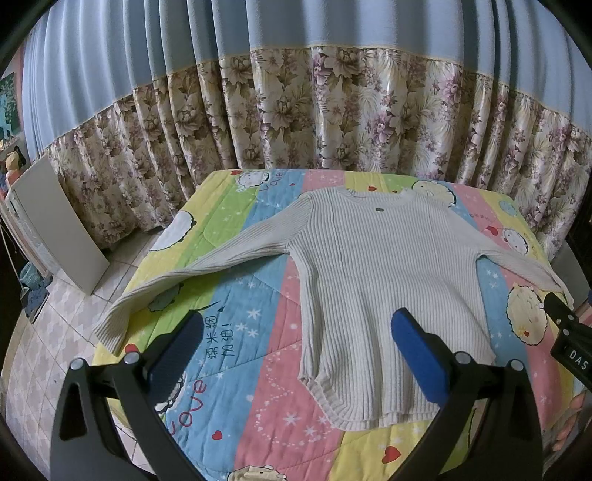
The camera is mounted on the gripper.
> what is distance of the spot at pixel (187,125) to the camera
28.6in.
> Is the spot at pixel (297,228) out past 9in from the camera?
Yep.
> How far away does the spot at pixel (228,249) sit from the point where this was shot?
16.4in.
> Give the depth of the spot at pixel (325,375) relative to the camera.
9.7in.
